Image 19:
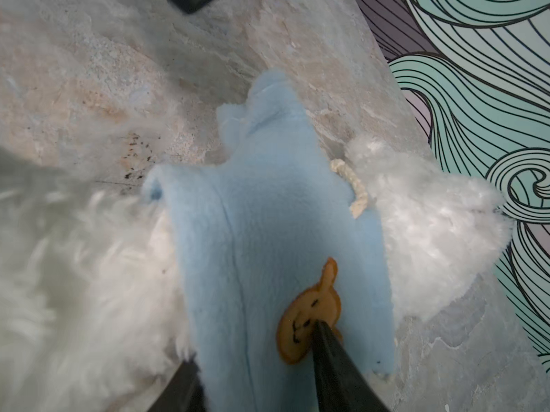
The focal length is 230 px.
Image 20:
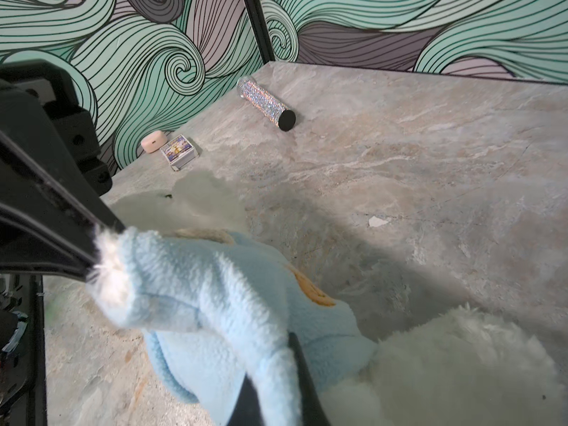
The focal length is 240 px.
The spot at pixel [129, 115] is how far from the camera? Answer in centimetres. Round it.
58 cm.

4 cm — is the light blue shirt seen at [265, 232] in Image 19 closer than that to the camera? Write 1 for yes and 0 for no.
0

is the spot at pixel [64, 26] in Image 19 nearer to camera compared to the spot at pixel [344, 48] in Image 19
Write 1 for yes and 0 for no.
1

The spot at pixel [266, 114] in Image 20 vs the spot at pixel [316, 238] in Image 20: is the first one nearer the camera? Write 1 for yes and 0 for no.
0

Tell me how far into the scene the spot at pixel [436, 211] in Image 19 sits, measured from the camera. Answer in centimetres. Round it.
15 cm.

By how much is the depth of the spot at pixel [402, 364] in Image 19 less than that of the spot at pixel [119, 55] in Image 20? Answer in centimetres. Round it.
29 cm.

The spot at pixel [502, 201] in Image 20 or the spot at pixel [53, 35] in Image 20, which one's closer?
The spot at pixel [502, 201] in Image 20.

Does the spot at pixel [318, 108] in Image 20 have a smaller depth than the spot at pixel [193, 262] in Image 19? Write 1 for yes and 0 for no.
0

